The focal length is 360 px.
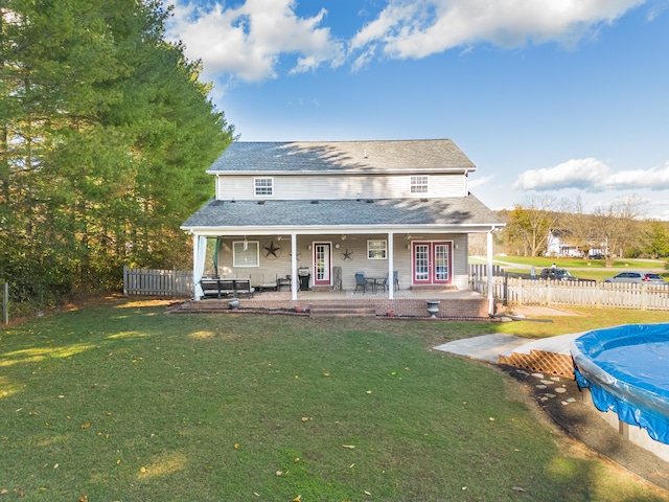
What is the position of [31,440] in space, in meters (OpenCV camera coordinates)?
(-3.86, 2.42, 4.63)

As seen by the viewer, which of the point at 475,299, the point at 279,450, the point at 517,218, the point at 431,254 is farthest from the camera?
the point at 517,218

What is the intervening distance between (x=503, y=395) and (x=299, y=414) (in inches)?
148

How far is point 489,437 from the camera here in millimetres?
5055

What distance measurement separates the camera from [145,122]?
1520 cm

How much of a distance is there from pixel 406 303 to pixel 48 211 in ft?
42.7

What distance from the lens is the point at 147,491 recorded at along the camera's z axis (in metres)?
3.70

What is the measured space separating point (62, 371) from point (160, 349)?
6.61 feet

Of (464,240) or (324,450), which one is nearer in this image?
(324,450)

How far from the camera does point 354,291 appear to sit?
55.6 feet

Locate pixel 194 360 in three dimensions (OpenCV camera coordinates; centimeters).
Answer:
(-313, 245, 814)

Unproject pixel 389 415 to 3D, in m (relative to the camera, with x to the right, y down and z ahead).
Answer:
(0.85, 2.54, 5.61)

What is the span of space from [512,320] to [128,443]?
12.7m

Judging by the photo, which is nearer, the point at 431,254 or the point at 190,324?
the point at 190,324

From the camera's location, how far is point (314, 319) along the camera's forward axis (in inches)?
510

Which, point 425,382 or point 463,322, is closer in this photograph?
point 425,382

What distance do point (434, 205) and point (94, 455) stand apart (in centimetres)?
1530

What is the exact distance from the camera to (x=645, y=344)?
29.9ft

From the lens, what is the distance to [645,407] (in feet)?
14.4

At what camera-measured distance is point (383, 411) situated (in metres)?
5.75

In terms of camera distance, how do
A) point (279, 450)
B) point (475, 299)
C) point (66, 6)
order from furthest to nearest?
point (475, 299) > point (66, 6) > point (279, 450)

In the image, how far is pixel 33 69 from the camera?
11.3 meters

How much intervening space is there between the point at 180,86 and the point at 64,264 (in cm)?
1114
